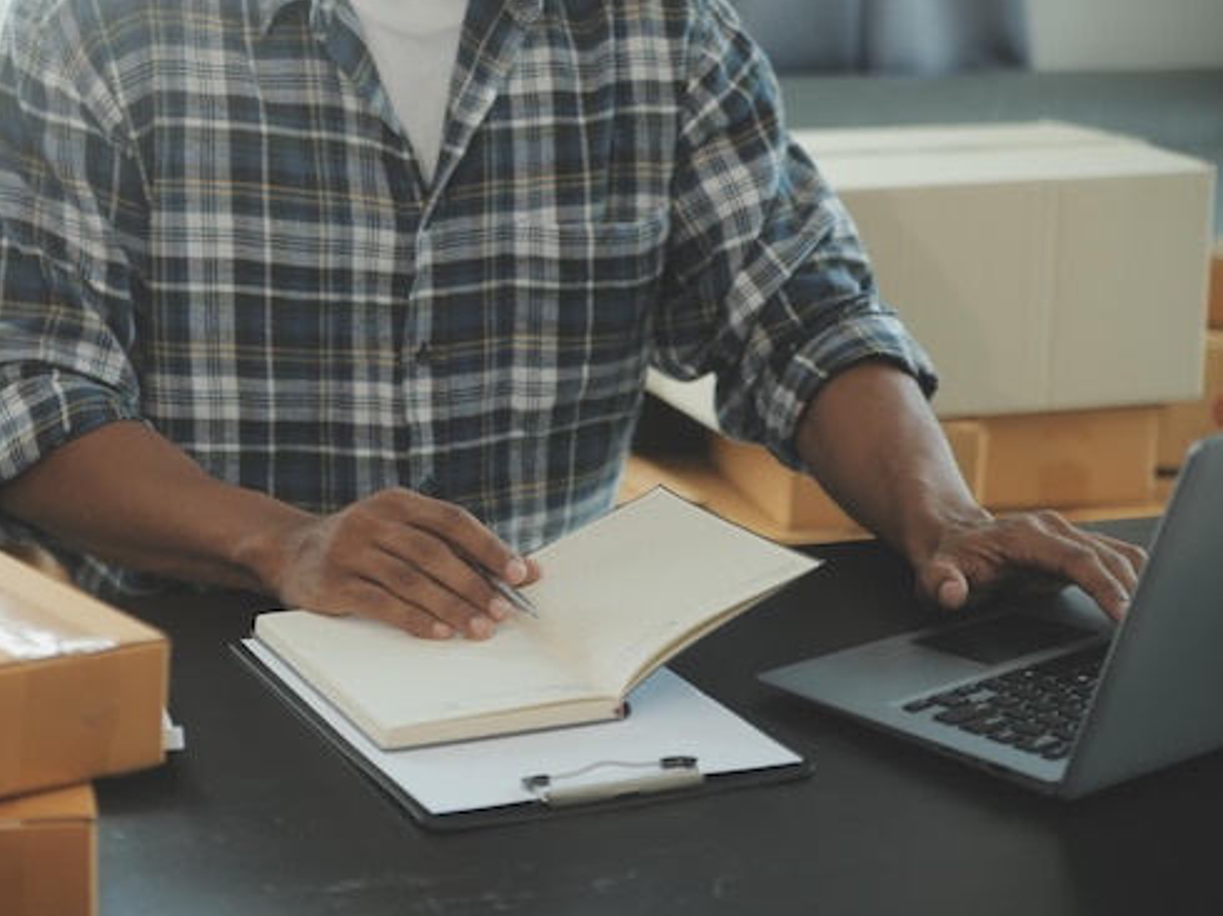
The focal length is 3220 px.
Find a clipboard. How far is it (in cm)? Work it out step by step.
Position in the image: (552, 760)
Endpoints: (233, 650), (812, 769)
Span in pixels = √((812 − 233)² + (769 − 650)²) = 591 px
Actual span ≈ 33.4 cm
Depth = focal length × actual span ÷ span in pixels = 3220 × 33.4 ÷ 591 = 182.0 cm
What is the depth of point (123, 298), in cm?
238.6
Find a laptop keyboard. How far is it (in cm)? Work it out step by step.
Position in the image: (1024, 705)
Endpoints: (907, 710), (1091, 692)
Span in pixels = √((1091 − 907)² + (710 − 692)²) = 185 px
Actual span ≈ 11.0 cm
Depth = focal length × actual span ÷ span in pixels = 3220 × 11.0 ÷ 185 = 191.5 cm
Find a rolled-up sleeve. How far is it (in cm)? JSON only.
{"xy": [33, 275], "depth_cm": 231.9}
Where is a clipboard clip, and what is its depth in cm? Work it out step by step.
Position in the image: (615, 787)
Endpoints: (525, 789), (700, 772)
Span in pixels = √((700 − 525)² + (789 − 772)²) = 176 px
Actual span ≈ 9.7 cm
Depth = focal length × actual span ÷ span in pixels = 3220 × 9.7 ÷ 176 = 177.5 cm
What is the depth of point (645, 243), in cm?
255.2
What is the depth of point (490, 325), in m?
2.512
